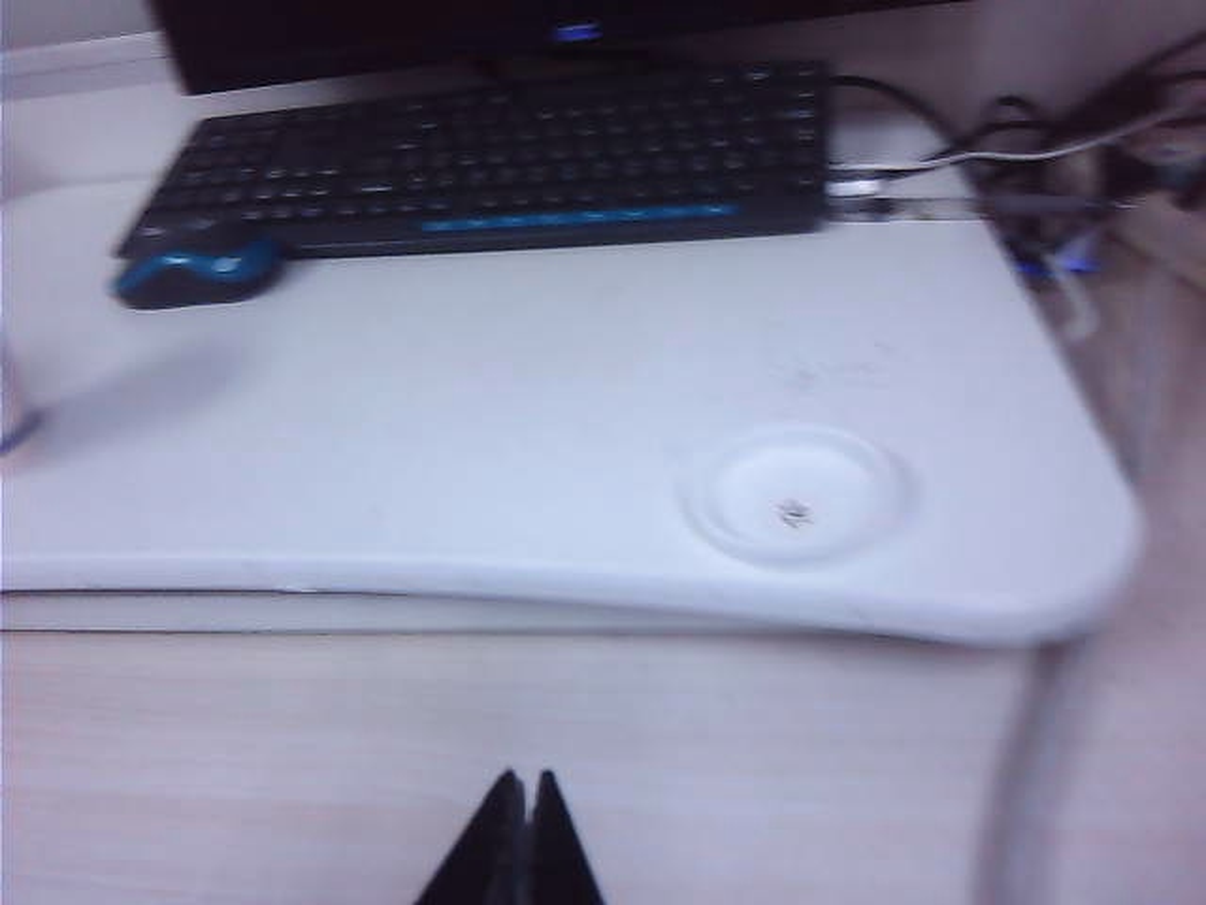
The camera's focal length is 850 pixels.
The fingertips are 113 mm off the table.
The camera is 199 mm above the table.
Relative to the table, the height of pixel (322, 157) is 37 mm.
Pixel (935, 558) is 0 mm above the table.
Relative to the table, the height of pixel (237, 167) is 35 mm.
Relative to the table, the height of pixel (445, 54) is 82 mm.
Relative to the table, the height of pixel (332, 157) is 36 mm.
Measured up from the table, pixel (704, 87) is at 49 mm.
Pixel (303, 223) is 18 mm above the table.
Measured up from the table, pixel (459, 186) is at 26 mm.
